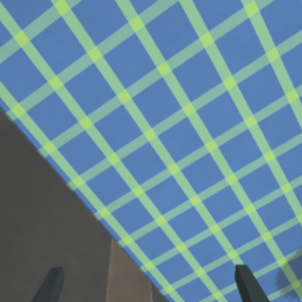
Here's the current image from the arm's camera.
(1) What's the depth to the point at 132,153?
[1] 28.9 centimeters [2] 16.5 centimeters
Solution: [2] 16.5 centimeters
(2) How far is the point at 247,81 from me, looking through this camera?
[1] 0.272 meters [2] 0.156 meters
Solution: [2] 0.156 meters
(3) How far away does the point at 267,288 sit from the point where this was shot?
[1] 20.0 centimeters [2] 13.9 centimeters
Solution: [1] 20.0 centimeters
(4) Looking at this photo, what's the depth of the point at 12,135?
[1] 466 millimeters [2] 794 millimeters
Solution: [2] 794 millimeters
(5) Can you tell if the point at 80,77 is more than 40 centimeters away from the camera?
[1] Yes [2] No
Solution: [2] No
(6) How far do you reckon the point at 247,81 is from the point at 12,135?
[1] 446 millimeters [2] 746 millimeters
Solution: [2] 746 millimeters
